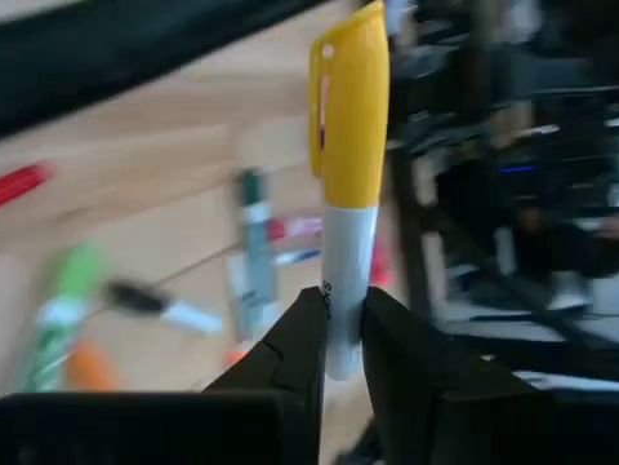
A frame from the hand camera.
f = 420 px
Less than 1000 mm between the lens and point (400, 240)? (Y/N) Y
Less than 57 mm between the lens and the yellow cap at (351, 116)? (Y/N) N
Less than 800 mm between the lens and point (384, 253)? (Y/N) Y
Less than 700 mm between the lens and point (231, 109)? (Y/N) Y
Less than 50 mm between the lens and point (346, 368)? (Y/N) N
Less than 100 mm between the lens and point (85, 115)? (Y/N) N
